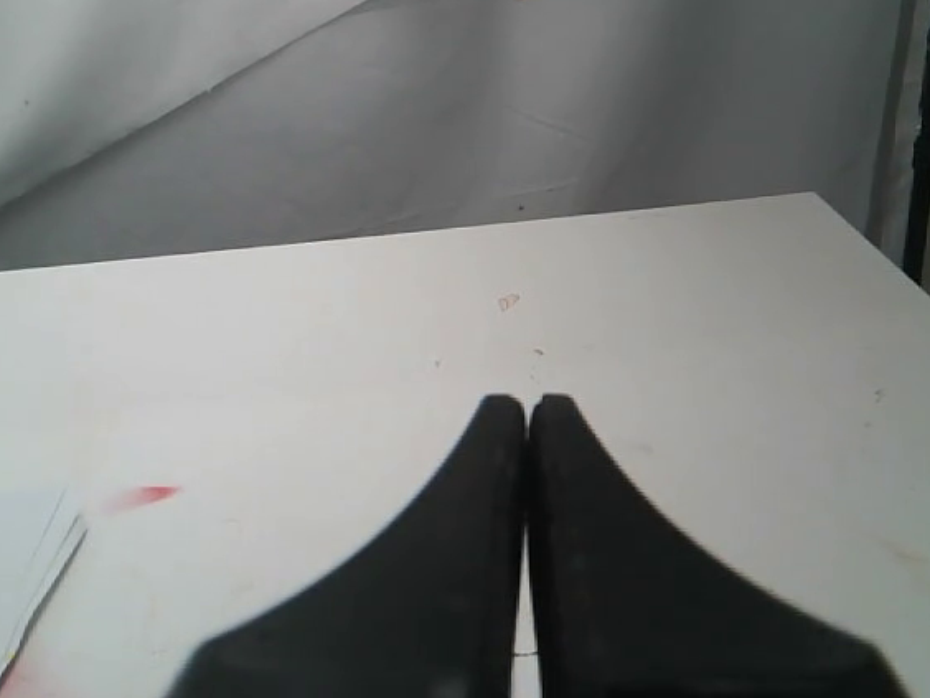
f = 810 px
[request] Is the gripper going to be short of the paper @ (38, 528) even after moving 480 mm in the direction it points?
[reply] nope
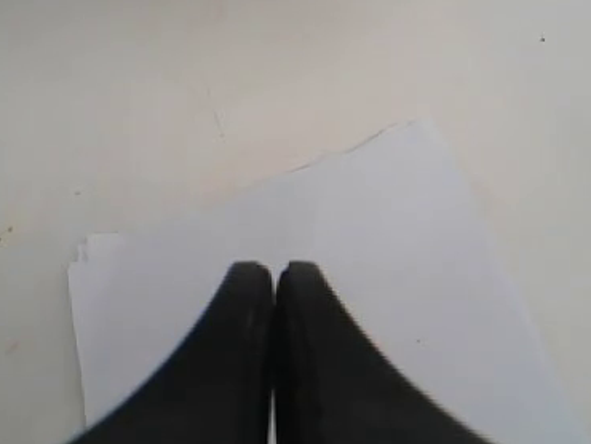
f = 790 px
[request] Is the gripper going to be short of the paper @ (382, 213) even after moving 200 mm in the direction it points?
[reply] yep
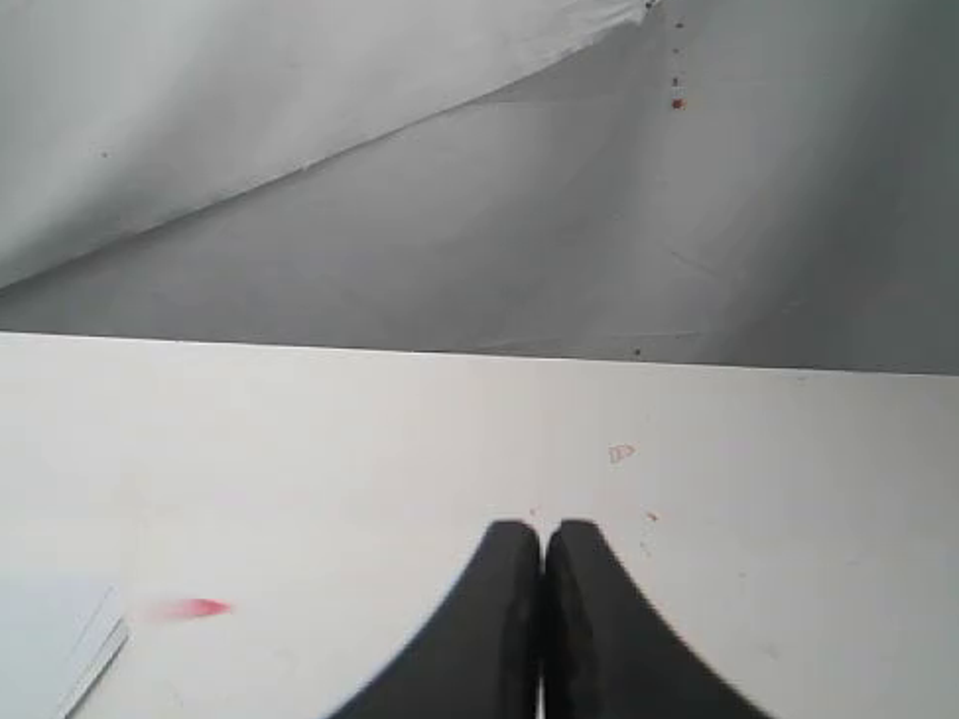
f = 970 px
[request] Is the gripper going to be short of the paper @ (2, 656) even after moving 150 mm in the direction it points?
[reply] yep
